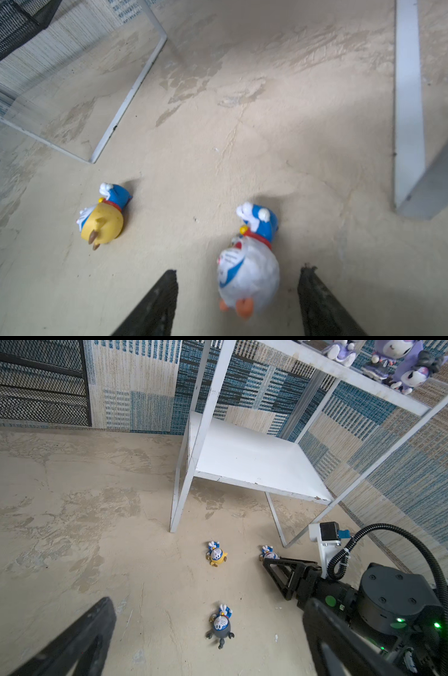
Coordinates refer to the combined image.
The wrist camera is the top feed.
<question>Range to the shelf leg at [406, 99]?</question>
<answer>4.3 inches</answer>
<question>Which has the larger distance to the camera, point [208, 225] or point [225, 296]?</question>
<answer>Point [208, 225]</answer>
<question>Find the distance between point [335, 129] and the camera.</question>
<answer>4.8 inches</answer>
